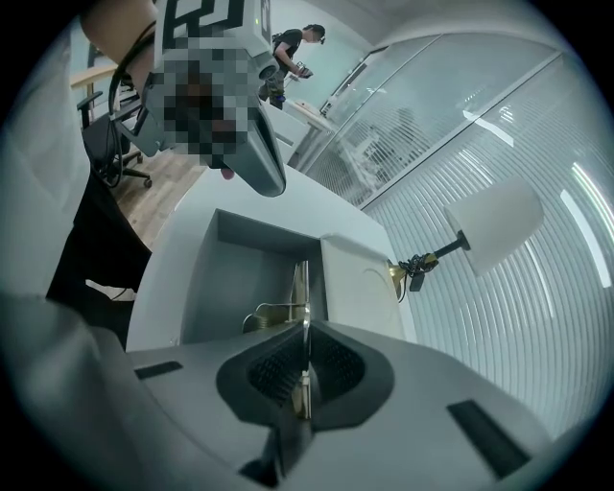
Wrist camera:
Point to the open grey box. [224, 278]
what is distance of the spot at [373, 316] to the camera 15.7 cm
